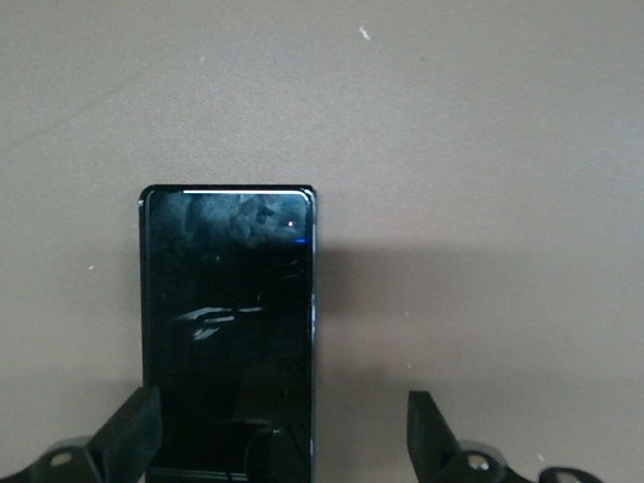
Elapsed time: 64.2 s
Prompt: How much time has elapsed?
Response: The elapsed time is 64.2 seconds.

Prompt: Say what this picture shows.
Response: It shows a black phone lying on a plain greyish-brown surface, with a gripper's two black fingers at the bottom edge.

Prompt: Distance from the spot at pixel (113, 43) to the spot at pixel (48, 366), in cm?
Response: ~14.1 cm

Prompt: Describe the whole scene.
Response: A dark, glossy phone lies on a plain greyish-brown surface, with light reflecting off its screen. Two black gripper fingers reach in from the bottom of the view, and soft shadows fall to the right of the phone. A few small pale specks are scattered on the surface.

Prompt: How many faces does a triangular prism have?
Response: A triangular prism has five faces.

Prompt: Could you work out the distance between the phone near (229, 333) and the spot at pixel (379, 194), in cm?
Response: ~8.4 cm

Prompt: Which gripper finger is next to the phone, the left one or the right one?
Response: The left gripper finger is next to the phone.

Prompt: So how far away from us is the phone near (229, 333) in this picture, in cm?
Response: ~16.9 cm

